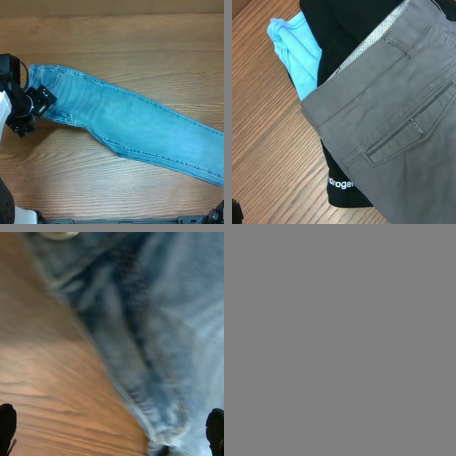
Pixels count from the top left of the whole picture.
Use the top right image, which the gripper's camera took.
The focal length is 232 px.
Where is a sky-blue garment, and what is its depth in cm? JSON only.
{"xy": [294, 53], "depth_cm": 32.0}
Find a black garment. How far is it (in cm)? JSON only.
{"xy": [351, 189], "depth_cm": 28.3}
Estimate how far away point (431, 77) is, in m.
0.266
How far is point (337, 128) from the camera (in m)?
0.272
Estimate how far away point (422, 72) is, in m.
0.269
